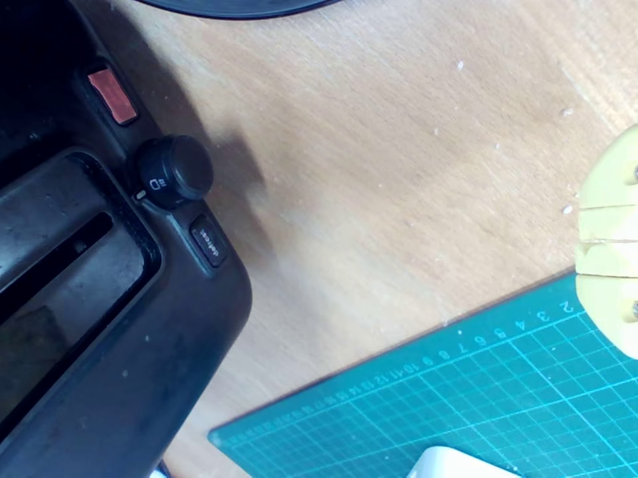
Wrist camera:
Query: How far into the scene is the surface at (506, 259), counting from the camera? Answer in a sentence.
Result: In this image, the depth of the surface at (506, 259) is roughly 28.3 centimetres.
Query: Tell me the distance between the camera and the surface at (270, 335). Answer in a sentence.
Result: From the viewpoint of this photo, the surface at (270, 335) is 39.1 centimetres away.
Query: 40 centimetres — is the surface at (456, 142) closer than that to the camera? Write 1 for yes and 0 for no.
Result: 1
